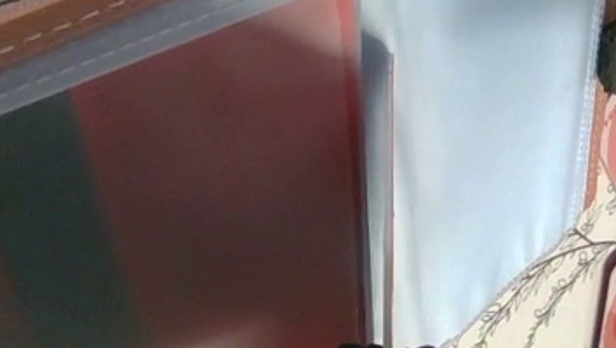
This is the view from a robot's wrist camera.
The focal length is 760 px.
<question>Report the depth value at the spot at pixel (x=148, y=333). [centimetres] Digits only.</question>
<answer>10.0</answer>
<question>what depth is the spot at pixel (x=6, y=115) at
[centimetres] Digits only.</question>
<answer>7.5</answer>
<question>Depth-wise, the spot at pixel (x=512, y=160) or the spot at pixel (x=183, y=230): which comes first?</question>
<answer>spot at pixel (x=183, y=230)</answer>
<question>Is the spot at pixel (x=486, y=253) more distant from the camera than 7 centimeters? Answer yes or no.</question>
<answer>yes</answer>
